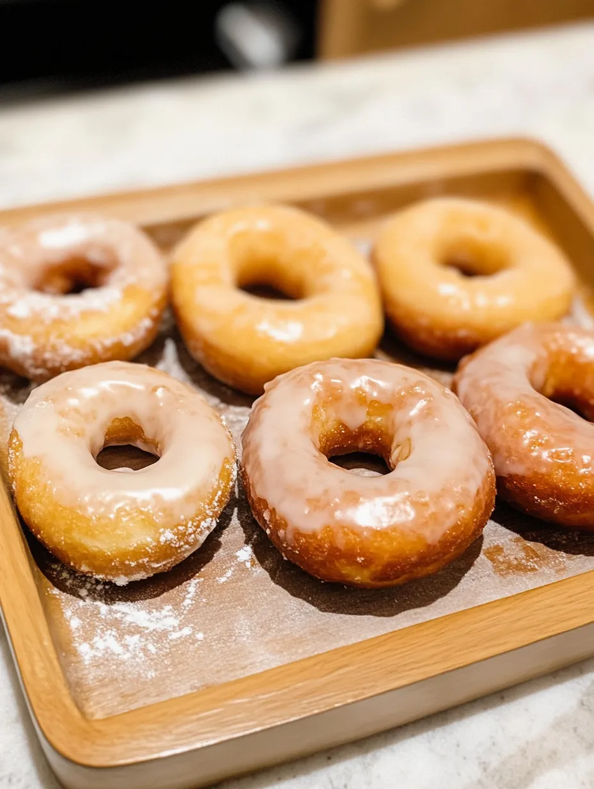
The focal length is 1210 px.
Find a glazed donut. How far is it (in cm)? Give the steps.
Position in the image: (355, 503)
Edge pixels: (246, 428), (488, 517)
Size in pixels = sqrt((488 - 246)**2 + (517 - 428)**2) = 258 px
Actual size ~ 8.9 cm
Distance from the camera = focal length * actual size / size in pixels = 1210 * 8.9 / 258 = 41.7 cm
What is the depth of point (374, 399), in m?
0.444
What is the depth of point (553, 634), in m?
0.396
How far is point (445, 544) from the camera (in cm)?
41.0
